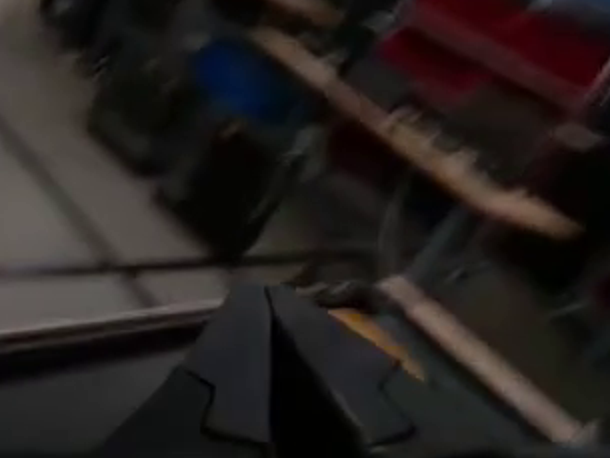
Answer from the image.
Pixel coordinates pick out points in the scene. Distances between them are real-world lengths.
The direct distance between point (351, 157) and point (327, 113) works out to 0.3 m.
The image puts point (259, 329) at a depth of 0.1 m.
